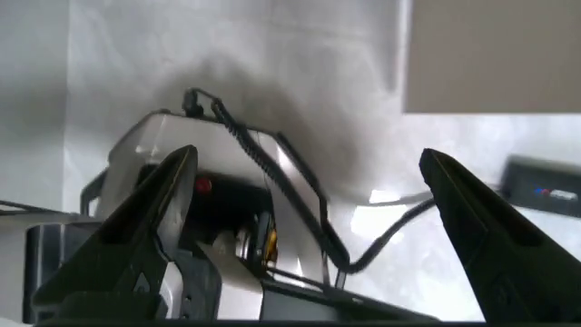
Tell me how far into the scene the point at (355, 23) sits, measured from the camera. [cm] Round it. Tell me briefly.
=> Close to 69 centimetres.
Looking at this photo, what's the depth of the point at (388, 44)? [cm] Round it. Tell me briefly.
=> Looks like 68 centimetres.
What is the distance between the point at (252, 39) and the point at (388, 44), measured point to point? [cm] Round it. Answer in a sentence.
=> My estimate is 32 centimetres.
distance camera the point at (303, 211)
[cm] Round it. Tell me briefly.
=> Estimated at 53 centimetres.
